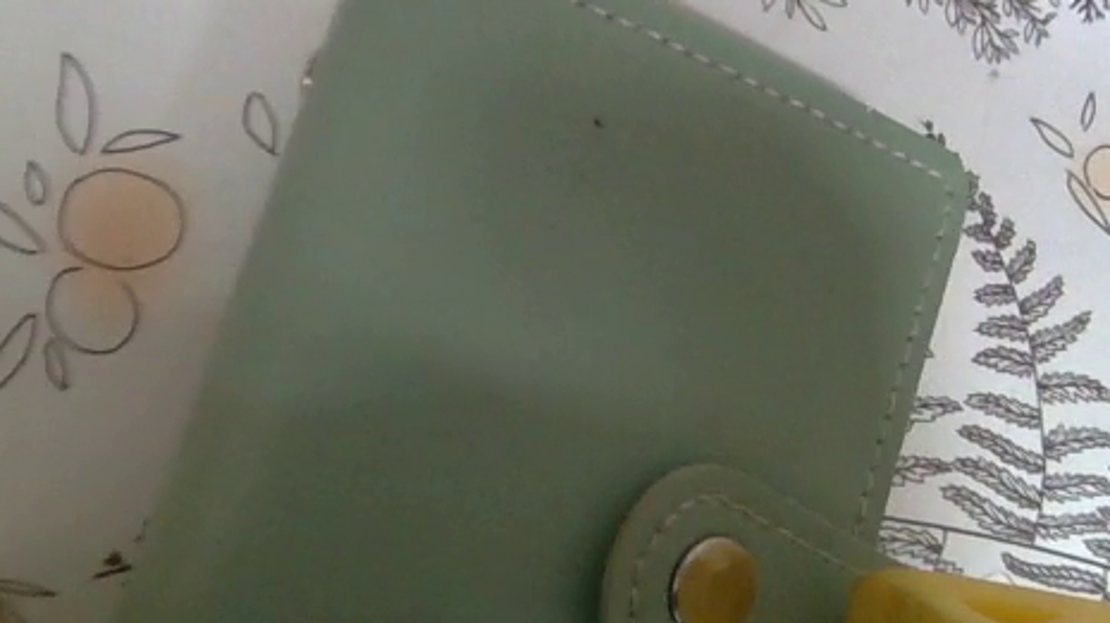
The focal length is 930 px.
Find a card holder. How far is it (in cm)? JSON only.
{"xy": [550, 411], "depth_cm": 9.1}
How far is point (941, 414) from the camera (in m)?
0.118
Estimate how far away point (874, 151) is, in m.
0.102
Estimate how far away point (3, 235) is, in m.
0.097
